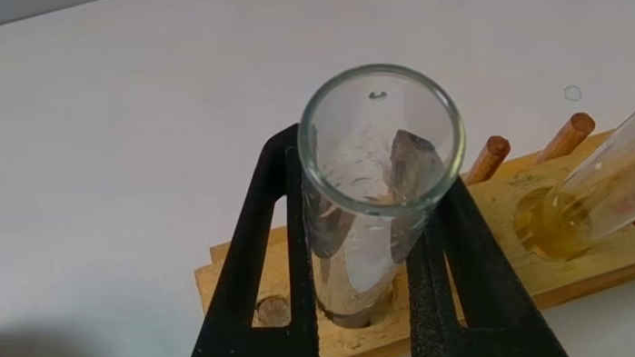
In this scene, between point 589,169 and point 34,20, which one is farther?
point 34,20

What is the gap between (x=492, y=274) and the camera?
91mm

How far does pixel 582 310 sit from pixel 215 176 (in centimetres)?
17.0

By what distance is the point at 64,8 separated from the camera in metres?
0.313

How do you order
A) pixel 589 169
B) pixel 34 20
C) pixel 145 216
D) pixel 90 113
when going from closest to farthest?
pixel 589 169, pixel 145 216, pixel 90 113, pixel 34 20

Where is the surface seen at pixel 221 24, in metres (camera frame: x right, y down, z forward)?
(-0.051, -0.082, 0.307)

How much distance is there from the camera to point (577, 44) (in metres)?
0.299

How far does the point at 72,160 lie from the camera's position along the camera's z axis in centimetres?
27.9

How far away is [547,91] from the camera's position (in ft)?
0.948

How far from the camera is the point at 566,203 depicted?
0.159 m

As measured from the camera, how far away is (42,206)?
0.270m

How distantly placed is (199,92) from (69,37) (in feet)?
0.266

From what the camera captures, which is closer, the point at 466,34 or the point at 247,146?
the point at 247,146

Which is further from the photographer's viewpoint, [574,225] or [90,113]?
[90,113]

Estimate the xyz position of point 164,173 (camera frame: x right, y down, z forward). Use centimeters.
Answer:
(-7.2, -0.3, 27.5)

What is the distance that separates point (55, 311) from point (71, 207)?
1.88 inches

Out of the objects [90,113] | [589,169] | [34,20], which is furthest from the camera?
[34,20]

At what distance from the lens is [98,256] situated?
261 mm

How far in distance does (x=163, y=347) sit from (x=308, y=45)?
161mm

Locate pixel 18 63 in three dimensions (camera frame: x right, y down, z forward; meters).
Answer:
(-0.157, -0.061, 0.301)

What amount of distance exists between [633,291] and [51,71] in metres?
0.295

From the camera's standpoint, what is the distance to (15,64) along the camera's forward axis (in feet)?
0.987

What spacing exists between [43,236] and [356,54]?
174 millimetres
